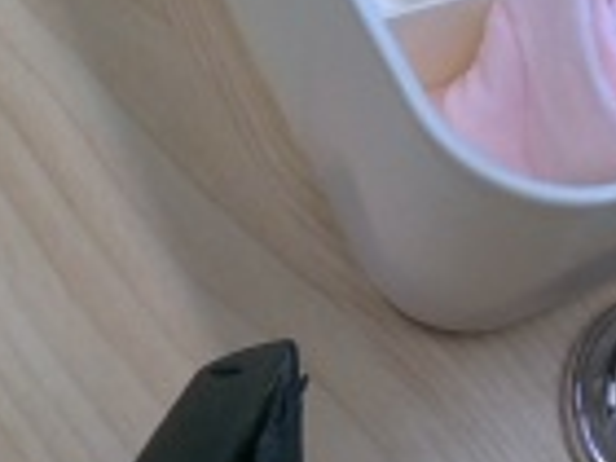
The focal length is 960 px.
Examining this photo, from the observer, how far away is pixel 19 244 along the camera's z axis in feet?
0.701

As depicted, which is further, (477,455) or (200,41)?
(200,41)

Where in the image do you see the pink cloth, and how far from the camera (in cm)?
(591,24), 17.0 cm

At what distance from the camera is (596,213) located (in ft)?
0.485

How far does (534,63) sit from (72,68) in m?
0.109

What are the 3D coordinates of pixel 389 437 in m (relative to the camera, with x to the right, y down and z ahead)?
(0.018, 0.044, 0.201)

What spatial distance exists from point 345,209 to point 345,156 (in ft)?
0.058

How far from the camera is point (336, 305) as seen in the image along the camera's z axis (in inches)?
8.42

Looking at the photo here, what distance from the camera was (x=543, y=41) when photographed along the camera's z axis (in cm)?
17.9

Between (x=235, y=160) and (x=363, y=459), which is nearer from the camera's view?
(x=363, y=459)

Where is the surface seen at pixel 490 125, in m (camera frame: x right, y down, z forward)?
(0.037, -0.021, 0.191)

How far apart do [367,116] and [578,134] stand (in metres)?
0.038

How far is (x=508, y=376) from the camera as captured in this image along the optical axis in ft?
0.689

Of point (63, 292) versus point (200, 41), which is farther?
point (200, 41)

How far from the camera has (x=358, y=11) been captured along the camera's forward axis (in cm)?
15.3

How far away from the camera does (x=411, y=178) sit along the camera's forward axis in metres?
0.164

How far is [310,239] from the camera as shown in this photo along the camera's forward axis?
220 millimetres

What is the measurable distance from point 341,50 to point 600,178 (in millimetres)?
51
